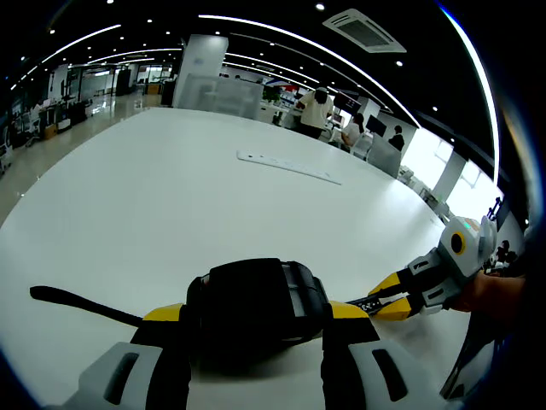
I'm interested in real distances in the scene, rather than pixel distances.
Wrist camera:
### Please estimate how far the point at x=352, y=185 lies from the point at x=320, y=345. Don't use digits.
Fifty centimetres

### Report the depth value at the point at x=320, y=345. Don't use digits.
Thirteen centimetres

### Which object lies further away from the lens, the point at x=271, y=130 or the point at x=280, y=184?
The point at x=271, y=130

### Between the point at x=295, y=198 and the point at x=171, y=219, what's the distance? Don't use digits.
Twenty-two centimetres

### What's the distance from my viewpoint to the point at x=250, y=123? Don't use digits.
Seventy-seven centimetres

### For this image, is the point at x=352, y=185 less than 100 centimetres away from the camera? True or false?
True

### Can you tell me whether the point at x=295, y=198 or the point at x=171, y=219 is closer to the camera?
The point at x=171, y=219

